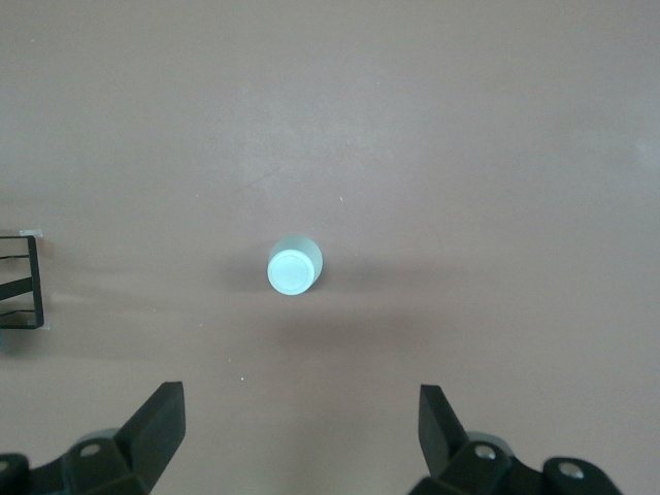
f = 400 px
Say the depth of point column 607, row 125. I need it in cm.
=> 54.0 cm
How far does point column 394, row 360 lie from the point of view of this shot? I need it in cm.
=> 58.3 cm
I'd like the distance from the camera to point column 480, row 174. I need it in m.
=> 0.547 m
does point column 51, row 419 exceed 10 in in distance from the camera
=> Yes
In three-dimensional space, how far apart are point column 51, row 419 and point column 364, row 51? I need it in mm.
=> 694 mm
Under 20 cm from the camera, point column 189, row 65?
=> No
